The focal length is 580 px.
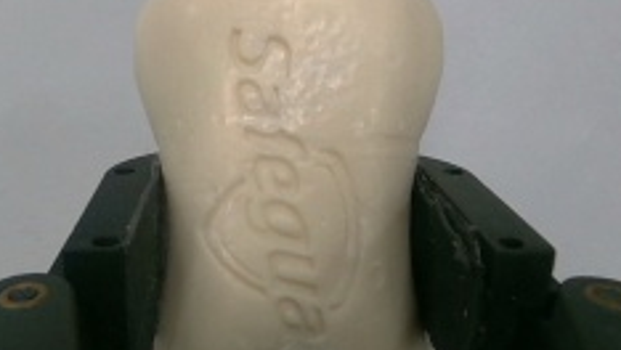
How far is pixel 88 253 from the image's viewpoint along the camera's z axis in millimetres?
73

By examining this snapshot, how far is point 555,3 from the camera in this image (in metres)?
0.18

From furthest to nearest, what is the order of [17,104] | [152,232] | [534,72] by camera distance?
[534,72] → [17,104] → [152,232]

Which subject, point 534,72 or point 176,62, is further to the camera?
point 534,72

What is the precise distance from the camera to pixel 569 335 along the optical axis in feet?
0.23

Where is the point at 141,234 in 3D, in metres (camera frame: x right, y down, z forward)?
(-0.025, 0.009, 0.083)

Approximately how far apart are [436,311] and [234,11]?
57 millimetres

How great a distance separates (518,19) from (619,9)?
0.03m

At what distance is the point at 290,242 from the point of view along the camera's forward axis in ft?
0.30

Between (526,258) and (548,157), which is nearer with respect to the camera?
(526,258)

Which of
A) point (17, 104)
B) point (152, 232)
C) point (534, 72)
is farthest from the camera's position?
point (534, 72)

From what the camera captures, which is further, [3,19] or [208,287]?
[3,19]

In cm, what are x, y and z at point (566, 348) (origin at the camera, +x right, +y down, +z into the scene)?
(3.0, 2.1, 7.1)

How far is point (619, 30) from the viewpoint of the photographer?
18.2 cm

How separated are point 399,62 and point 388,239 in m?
0.03

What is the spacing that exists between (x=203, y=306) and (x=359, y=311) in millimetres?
25

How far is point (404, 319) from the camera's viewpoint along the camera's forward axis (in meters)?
0.10

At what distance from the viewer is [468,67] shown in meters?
0.17

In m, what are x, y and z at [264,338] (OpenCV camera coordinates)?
(-0.007, 0.026, 0.089)

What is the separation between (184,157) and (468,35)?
111 mm

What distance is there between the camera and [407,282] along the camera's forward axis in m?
0.10

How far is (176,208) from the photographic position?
0.311ft

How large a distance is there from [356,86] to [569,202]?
103 mm
